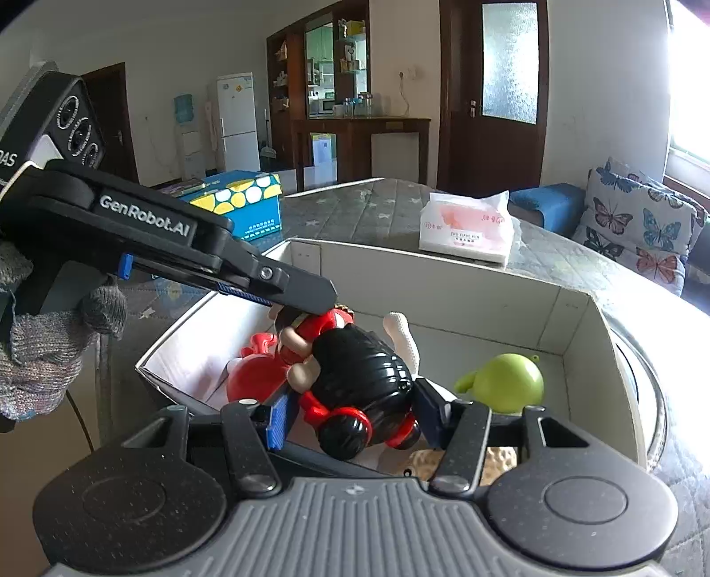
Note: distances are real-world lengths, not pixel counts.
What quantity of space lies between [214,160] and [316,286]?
14.746 feet

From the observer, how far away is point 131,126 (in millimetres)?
3062

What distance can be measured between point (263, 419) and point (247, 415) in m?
0.013

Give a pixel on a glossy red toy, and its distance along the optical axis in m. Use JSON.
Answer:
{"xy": [253, 377], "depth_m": 0.202}

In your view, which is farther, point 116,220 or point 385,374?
point 385,374

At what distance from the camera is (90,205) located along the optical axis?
0.079m

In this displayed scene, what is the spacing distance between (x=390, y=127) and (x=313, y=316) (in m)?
2.394

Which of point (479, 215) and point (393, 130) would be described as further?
point (393, 130)

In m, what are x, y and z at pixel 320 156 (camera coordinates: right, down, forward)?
(-0.411, -1.736, 3.506)

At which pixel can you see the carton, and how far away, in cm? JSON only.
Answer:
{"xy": [240, 204], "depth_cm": 43.5}

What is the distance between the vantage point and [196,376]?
0.213 m

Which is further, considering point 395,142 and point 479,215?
point 395,142

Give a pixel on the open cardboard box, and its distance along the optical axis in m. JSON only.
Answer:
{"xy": [444, 284], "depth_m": 0.270}

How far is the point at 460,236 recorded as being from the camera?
0.403 metres

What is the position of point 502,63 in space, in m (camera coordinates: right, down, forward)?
(1.080, -1.804, 1.761)

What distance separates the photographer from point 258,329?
28.3cm

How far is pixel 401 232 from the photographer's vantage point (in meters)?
0.501

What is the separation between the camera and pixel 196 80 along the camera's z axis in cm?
321.9

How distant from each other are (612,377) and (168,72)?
4933 millimetres

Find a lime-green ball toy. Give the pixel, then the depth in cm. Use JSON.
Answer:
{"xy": [510, 381], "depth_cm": 18.0}

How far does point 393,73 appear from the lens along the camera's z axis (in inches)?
88.37
